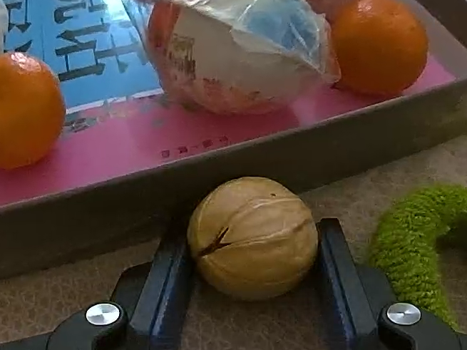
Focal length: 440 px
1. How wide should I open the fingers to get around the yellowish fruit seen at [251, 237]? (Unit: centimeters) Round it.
Approx. 3 centimeters
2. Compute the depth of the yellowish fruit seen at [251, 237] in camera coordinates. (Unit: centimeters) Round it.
Approx. 10 centimeters
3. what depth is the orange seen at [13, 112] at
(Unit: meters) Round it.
Approx. 0.12 meters
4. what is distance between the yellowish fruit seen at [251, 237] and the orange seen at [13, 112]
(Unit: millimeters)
Approx. 81 millimeters
